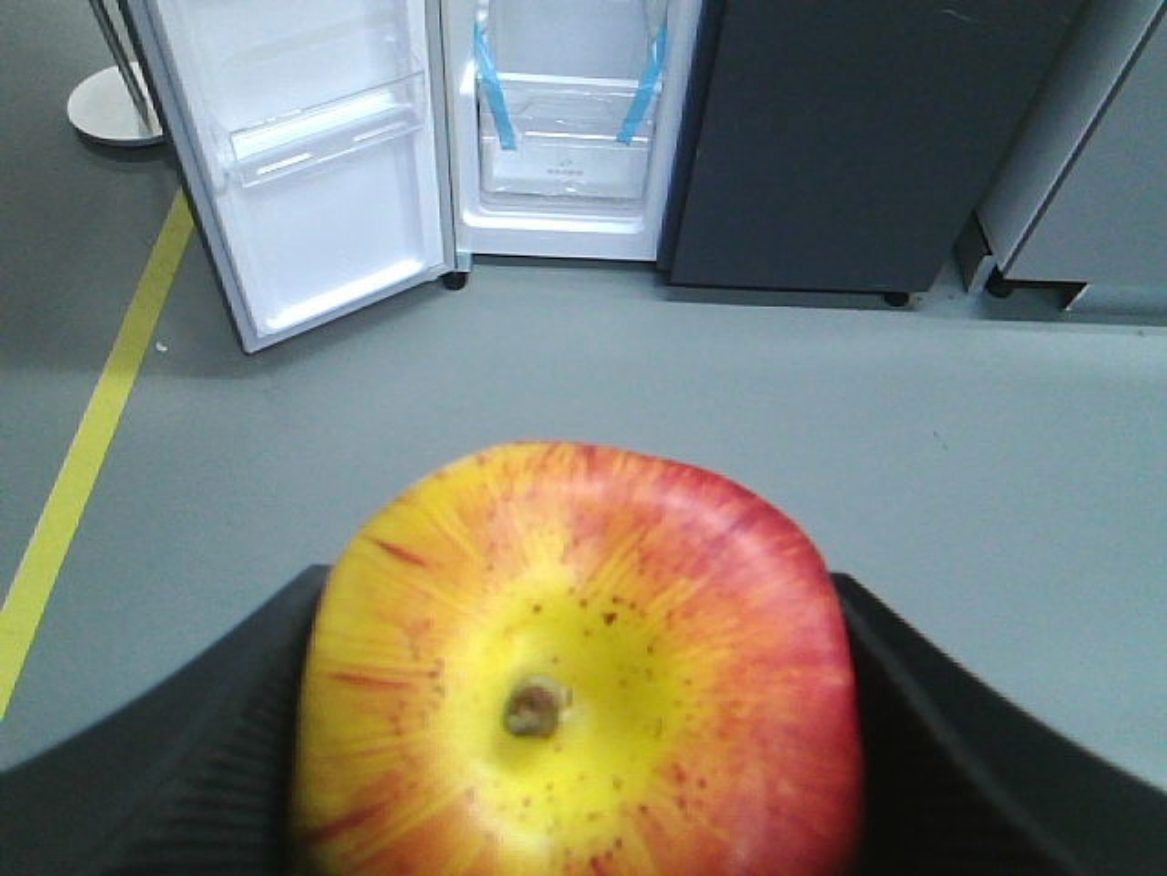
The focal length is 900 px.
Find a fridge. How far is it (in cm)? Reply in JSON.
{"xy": [367, 145], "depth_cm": 122.2}
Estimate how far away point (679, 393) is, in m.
1.50
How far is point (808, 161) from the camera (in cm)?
139.8
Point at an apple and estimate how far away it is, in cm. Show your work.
Pixel: (577, 667)
Edge pixels: (309, 658), (848, 658)
Span in the image = 848 - 309 = 539 px
Actual span ≈ 5.8 cm
Depth = focal length · actual span / span in the image = 900 · 5.8 / 539 = 9.7 cm
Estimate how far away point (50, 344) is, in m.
1.48
